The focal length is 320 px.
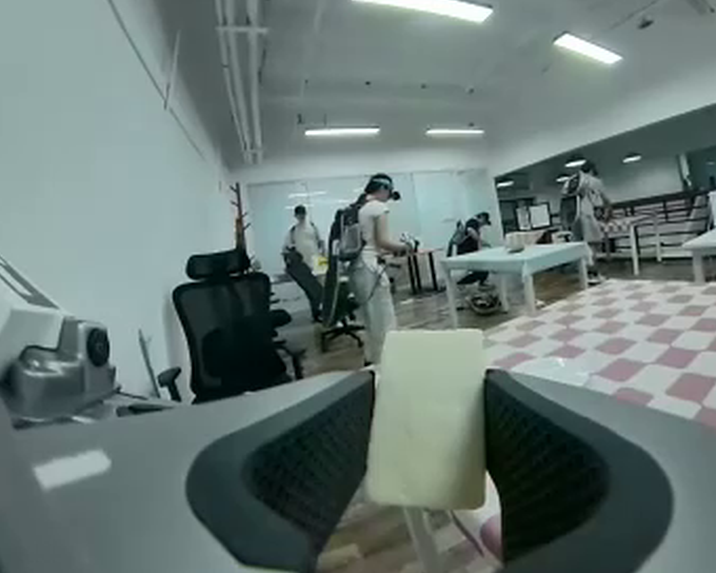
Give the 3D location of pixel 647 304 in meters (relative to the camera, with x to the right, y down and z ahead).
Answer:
(0.775, 0.087, 0.658)

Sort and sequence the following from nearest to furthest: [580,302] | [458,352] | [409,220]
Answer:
[458,352]
[580,302]
[409,220]

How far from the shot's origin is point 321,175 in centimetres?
549.4

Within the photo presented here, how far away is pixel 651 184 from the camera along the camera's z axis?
3.801 m

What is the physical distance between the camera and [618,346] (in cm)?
52.8

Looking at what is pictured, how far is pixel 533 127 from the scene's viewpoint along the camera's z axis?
4742 mm

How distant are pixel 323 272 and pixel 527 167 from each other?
4192 mm

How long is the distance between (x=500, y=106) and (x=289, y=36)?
13.784 ft

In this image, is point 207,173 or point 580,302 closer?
point 580,302

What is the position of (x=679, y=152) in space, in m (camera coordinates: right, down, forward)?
(5.026, -1.932, 3.134)

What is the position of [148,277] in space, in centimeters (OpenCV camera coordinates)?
(-110.4, -1.4, 161.5)

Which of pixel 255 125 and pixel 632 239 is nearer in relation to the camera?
pixel 632 239

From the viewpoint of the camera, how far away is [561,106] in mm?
4060

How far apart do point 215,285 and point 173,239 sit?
696 mm

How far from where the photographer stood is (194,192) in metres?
2.853

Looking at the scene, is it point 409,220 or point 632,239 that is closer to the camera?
point 632,239

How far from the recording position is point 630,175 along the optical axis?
4130mm

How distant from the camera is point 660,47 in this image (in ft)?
7.394

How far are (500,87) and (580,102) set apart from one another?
1.535m

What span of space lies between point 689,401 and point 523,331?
479mm

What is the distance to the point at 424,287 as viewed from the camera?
551.7 centimetres

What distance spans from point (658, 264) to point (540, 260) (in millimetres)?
3169

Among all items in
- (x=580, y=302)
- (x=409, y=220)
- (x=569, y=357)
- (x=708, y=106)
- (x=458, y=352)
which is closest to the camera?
(x=458, y=352)
